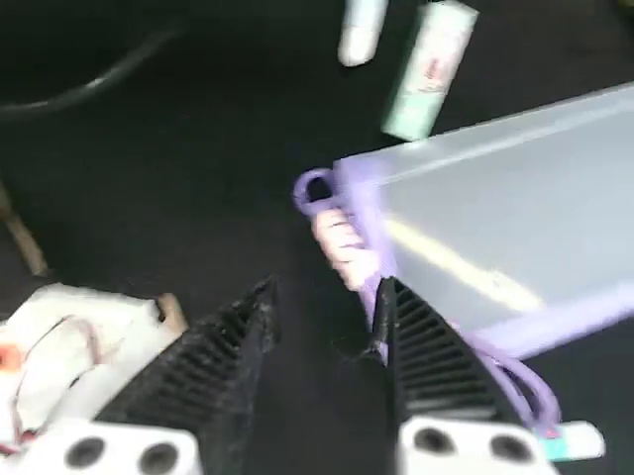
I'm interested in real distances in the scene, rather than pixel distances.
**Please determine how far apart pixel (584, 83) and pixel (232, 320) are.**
0.227 m

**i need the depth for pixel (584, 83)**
0.235 m

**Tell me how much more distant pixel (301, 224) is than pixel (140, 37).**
0.033 m

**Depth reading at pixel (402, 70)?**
0.217 m

